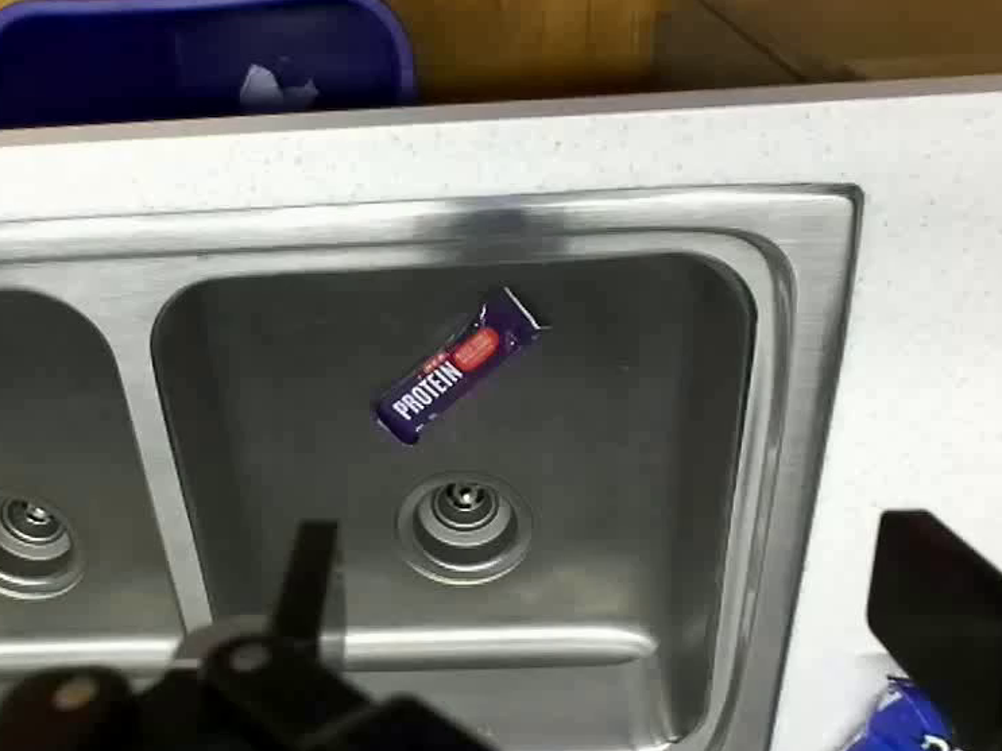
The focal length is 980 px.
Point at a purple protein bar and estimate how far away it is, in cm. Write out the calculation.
Location: (456, 370)
Endpoints: (390, 432), (525, 305)
Size in pixels = sqrt((525 - 390)^2 + (432 - 305)^2) = 185 px
Actual size ≈ 14.2 cm
Depth = focal length * actual size / size in pixels = 980 * 14.2 / 185 = 75.2 cm
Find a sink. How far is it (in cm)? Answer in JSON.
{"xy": [799, 370], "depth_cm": 57.5}
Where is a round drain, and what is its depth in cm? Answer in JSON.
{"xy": [465, 526], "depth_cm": 82.6}
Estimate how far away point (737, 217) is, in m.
0.52
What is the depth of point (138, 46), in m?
0.90
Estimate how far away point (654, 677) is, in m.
0.83
